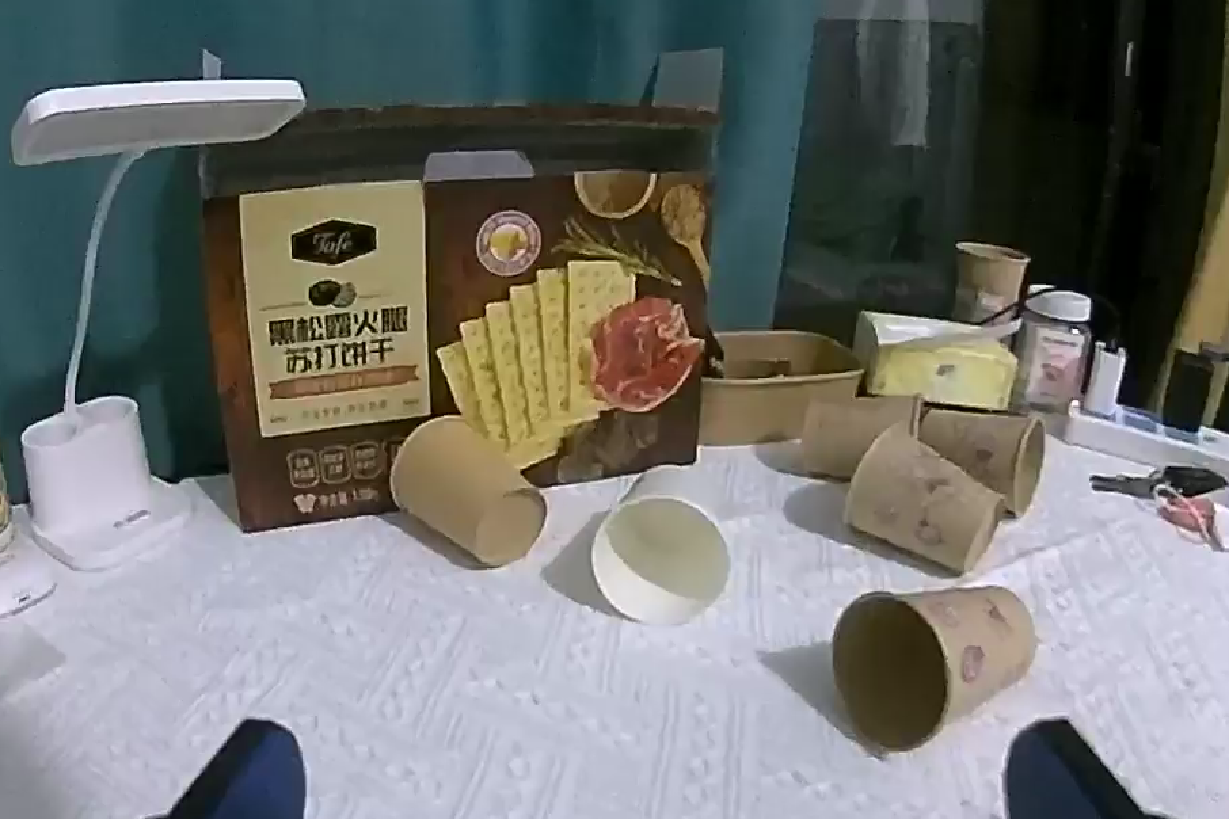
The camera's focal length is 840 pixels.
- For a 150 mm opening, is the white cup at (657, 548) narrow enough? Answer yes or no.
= yes
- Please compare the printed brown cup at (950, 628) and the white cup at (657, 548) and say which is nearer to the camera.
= printed brown cup
